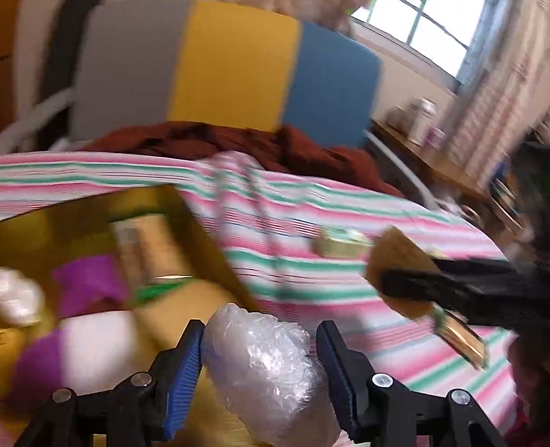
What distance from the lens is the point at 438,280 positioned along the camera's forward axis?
0.166 meters

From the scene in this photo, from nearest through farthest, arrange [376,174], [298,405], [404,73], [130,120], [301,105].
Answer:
1. [298,405]
2. [376,174]
3. [130,120]
4. [301,105]
5. [404,73]

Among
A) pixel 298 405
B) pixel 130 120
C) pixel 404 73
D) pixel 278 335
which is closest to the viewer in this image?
pixel 298 405

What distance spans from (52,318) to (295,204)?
360 mm

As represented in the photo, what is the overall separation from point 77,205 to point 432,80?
1.741 meters

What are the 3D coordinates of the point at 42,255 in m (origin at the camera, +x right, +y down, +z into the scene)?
(-0.249, 0.027, 0.221)

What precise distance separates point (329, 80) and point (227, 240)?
2.796 ft

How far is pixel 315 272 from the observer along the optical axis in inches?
13.04

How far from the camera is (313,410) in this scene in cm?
8.0

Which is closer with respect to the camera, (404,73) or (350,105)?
(350,105)

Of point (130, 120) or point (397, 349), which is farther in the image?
point (130, 120)

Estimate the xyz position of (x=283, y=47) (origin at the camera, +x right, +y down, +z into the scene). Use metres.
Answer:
(0.036, -0.612, 0.828)

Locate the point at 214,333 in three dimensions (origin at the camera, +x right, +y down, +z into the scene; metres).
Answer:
(-0.023, 0.043, 0.101)

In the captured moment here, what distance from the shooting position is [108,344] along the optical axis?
0.164m

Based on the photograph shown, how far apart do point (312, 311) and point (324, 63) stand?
0.922 m

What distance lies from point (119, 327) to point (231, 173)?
1.004ft

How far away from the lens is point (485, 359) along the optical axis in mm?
297

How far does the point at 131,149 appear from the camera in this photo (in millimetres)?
555

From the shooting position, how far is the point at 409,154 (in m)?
1.057

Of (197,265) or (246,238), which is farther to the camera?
(246,238)

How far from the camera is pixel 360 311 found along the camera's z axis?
0.998 feet

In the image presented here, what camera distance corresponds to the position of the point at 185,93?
822 mm

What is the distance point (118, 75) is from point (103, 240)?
778 mm
